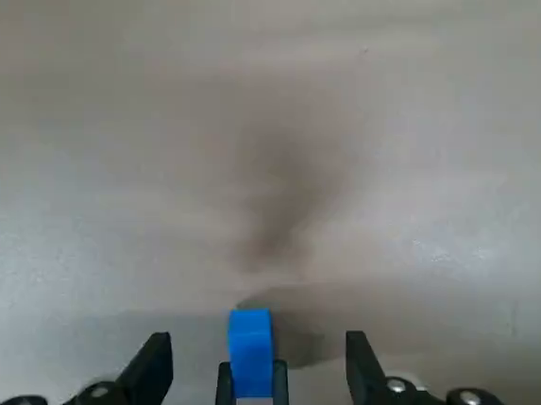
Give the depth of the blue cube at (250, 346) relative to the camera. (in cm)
Roughly 15.0 cm.
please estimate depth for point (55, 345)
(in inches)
Estimated at 7.6 in.
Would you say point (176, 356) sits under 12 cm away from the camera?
no
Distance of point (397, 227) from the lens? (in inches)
Depth: 6.5 in.
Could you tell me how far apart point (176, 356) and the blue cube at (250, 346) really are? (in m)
They're about 0.062 m apart.
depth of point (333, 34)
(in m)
That's 0.141 m.
